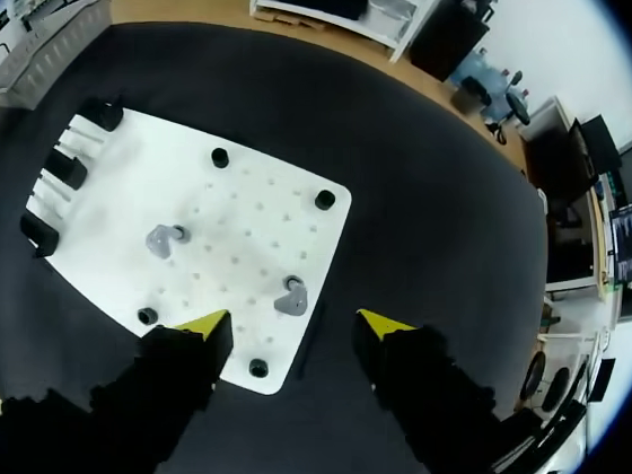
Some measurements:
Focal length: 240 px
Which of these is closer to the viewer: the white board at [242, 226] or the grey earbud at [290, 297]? the grey earbud
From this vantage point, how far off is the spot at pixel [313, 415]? 5.6 inches
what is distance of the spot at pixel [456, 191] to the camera 8.6 inches
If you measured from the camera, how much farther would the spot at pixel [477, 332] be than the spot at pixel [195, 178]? 1.6 inches
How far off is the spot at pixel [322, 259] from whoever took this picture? 6.4 inches
